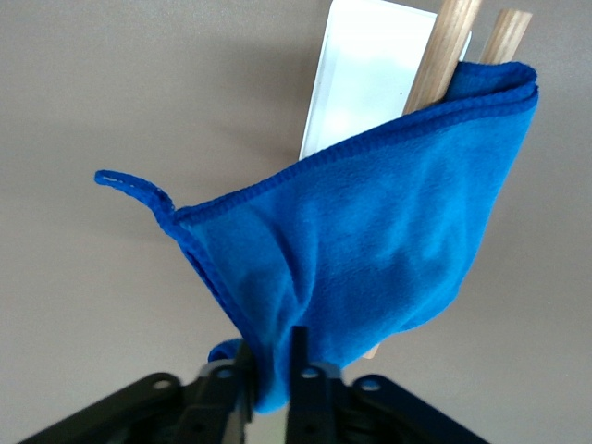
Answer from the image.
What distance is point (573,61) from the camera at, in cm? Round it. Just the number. 29
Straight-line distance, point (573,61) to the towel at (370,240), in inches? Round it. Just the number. 11
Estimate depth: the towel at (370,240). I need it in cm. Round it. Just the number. 15
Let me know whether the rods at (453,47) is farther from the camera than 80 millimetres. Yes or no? Yes.
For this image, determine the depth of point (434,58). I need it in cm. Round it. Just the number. 15
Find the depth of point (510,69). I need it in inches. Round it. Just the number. 6
